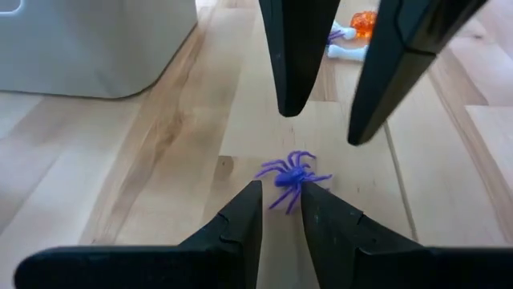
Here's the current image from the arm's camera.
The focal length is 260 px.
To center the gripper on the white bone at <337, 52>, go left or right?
Right.

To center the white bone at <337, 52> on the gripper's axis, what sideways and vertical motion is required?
0.044 m to the right; 0.055 m up.

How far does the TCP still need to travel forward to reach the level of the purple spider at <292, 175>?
Roughly 0.011 m.

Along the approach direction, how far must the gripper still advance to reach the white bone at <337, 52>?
Roughly 0.092 m.

